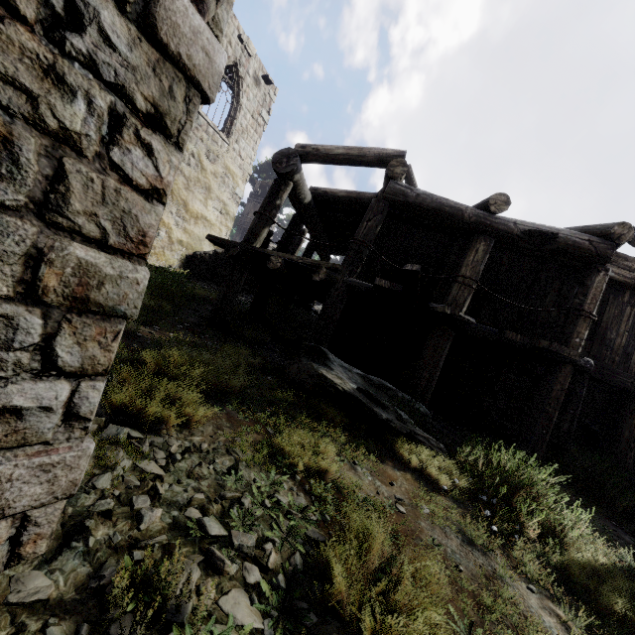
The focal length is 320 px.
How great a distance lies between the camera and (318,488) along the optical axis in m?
3.06

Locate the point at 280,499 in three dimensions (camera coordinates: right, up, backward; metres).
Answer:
(-0.31, -1.53, -2.67)

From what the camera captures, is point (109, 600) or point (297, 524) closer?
point (109, 600)

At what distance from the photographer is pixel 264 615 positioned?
1.81 metres

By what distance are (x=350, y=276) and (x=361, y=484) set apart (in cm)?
418

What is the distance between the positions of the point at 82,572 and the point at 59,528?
0.32 metres

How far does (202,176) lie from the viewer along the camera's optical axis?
1369 centimetres

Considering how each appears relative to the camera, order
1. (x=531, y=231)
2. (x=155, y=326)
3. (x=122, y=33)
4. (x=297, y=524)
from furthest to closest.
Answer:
(x=531, y=231)
(x=155, y=326)
(x=297, y=524)
(x=122, y=33)

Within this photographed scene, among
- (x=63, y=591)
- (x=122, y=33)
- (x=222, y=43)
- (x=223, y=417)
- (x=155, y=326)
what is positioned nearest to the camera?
(x=122, y=33)

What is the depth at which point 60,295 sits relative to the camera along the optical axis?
1406 millimetres

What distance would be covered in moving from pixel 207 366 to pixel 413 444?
3.36 metres

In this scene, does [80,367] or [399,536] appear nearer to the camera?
[80,367]

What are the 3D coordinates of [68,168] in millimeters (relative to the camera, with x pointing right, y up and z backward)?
(-1058, 636, -1352)

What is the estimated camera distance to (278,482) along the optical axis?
2.90 meters

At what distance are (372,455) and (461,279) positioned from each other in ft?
13.3

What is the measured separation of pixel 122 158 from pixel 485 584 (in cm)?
419

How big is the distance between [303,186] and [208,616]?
7914 mm

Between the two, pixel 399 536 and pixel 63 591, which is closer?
pixel 63 591

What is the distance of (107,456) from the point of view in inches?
92.5

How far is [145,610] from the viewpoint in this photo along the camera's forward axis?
5.13 feet

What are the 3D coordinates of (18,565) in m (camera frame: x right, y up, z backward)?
(-1.47, -1.21, -1.56)

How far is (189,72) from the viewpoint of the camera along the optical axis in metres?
1.67

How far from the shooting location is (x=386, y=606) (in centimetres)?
207
